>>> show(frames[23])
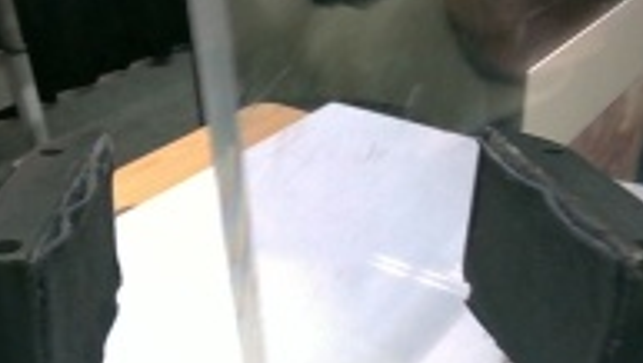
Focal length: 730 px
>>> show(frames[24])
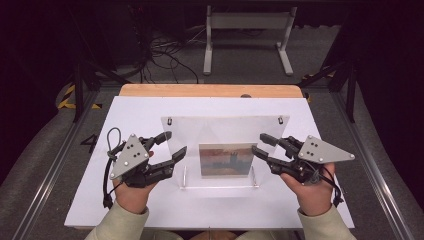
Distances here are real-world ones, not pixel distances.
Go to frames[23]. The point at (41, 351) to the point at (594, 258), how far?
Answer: 61 millimetres
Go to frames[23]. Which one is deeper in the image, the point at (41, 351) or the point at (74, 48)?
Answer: The point at (74, 48)
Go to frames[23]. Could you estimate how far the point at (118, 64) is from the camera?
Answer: 2692 millimetres
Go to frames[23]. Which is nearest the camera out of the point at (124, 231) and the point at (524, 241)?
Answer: The point at (524, 241)
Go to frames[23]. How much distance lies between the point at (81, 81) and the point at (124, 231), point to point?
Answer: 2193 millimetres
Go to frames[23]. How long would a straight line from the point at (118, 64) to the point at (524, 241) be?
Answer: 2751 millimetres
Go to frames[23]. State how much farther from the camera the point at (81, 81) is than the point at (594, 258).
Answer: 2491 millimetres
